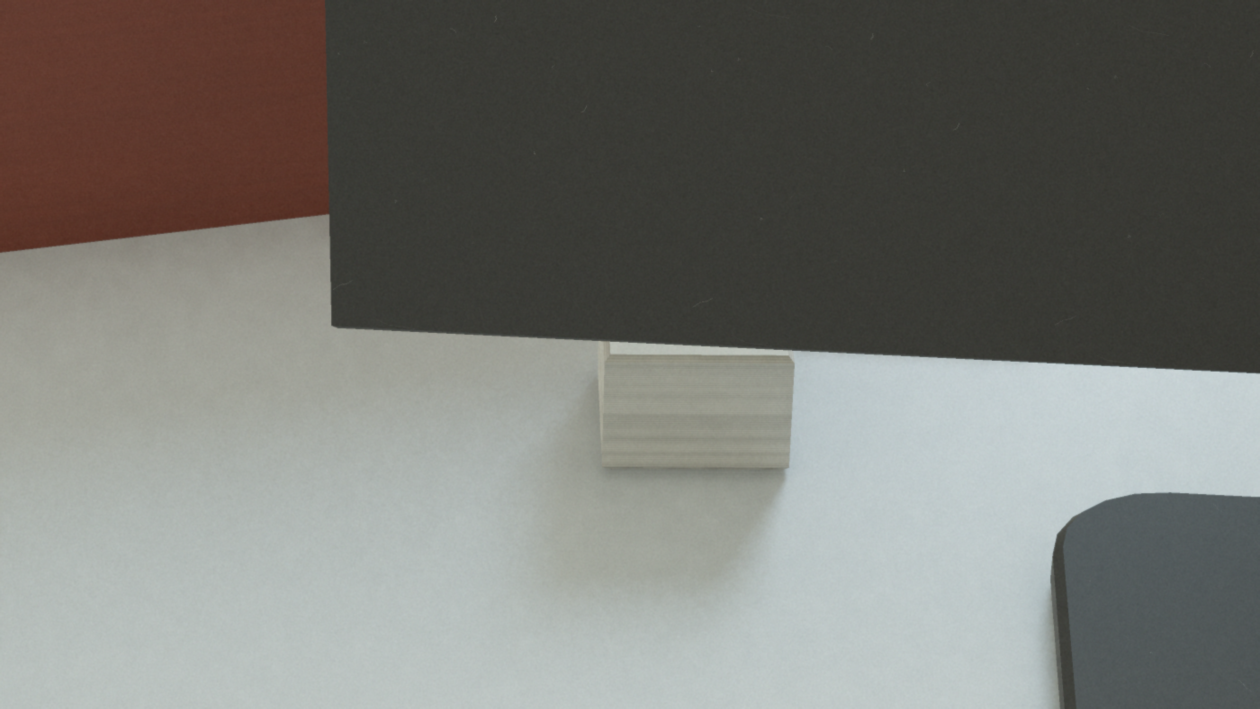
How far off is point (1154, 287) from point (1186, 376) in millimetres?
189

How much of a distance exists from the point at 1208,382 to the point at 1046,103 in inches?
8.44

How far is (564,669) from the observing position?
28.59 inches

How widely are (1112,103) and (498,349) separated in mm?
239

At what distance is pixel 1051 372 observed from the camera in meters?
0.834

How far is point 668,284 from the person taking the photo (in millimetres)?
654

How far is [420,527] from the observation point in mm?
770

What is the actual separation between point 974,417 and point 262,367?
16.1 cm

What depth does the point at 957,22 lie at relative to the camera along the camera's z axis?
62.5cm

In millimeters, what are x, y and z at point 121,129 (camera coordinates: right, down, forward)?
(-121, -54, 865)

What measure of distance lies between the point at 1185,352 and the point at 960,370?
18.1cm

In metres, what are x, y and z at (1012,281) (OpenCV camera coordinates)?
(0.068, -0.013, 0.649)

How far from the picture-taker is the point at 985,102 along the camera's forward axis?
0.632 meters

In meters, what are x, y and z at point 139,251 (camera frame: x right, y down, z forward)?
(-0.118, -0.025, 0.874)

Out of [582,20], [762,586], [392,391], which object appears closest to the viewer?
[582,20]

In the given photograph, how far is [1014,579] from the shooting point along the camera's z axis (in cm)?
75.8

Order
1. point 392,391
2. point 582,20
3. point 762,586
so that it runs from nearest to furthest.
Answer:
point 582,20
point 762,586
point 392,391

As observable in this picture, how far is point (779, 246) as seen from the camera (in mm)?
649

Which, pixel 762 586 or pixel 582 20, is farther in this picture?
pixel 762 586

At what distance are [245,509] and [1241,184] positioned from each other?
0.794 feet

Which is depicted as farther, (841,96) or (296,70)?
(296,70)

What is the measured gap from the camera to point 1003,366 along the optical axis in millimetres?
836

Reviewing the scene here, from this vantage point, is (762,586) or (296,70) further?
(296,70)
